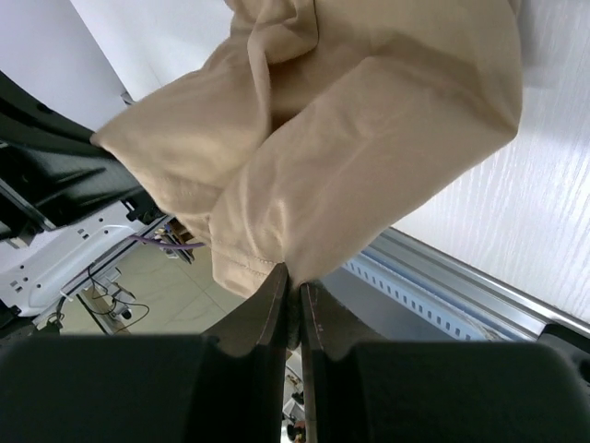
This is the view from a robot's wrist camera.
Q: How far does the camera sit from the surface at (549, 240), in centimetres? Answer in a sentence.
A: The surface at (549, 240) appears at a camera distance of 21.7 centimetres.
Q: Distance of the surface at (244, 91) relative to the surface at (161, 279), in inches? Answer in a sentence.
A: From the surface at (161, 279) to the surface at (244, 91) it is 142.1 inches.
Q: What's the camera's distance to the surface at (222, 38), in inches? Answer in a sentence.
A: The surface at (222, 38) sits 13.0 inches from the camera.
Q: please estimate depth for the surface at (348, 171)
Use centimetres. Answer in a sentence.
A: Looking through the camera, the surface at (348, 171) is about 15.7 centimetres away.
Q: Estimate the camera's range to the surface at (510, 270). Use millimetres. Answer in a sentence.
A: In this image, the depth of the surface at (510, 270) is roughly 260 millimetres.
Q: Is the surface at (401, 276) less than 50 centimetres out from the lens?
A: yes
